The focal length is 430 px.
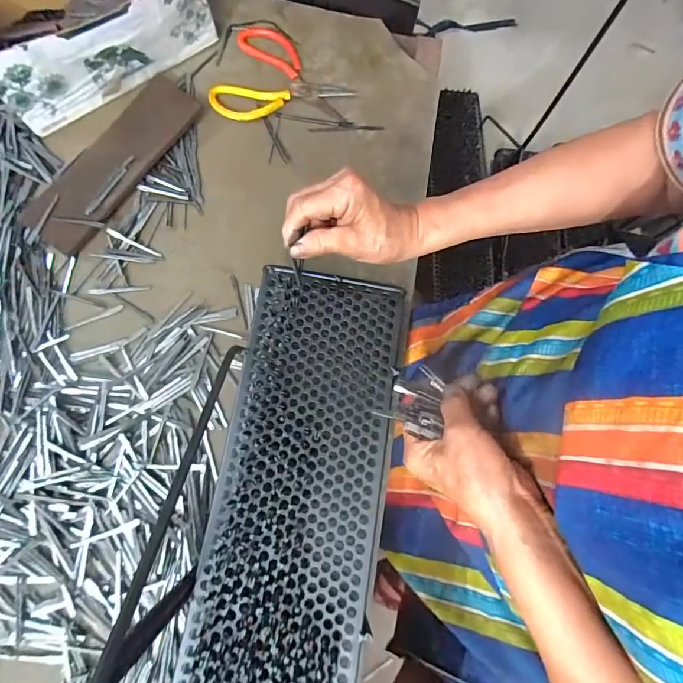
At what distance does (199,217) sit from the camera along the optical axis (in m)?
0.513

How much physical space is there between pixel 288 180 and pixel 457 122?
74.6cm

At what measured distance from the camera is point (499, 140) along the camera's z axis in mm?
1090

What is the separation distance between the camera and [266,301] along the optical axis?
42.5 cm

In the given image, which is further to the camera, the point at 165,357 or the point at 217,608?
the point at 165,357

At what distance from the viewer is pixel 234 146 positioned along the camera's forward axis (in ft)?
1.757

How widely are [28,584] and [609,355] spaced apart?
536mm

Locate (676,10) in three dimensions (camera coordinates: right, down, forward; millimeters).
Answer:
(950, -950, 1232)

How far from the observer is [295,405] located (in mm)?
405

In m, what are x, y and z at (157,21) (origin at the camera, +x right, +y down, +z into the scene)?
(-0.223, -0.387, 0.480)

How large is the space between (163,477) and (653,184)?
50.0 centimetres

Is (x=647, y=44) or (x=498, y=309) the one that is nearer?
(x=498, y=309)

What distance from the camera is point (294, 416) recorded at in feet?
1.318

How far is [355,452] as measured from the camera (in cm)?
40.0

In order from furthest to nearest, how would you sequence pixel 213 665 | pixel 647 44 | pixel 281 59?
pixel 647 44 > pixel 281 59 > pixel 213 665

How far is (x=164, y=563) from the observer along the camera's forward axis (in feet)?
1.391

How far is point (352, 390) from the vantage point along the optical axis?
0.411 meters

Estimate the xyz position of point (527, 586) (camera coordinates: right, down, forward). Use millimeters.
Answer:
(112, 148, 284)

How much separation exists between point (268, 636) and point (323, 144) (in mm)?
531

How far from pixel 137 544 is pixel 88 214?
0.365 meters

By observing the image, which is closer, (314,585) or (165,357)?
(314,585)

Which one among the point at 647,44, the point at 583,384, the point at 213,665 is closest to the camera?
the point at 583,384

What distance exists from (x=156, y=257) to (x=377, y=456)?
342 mm
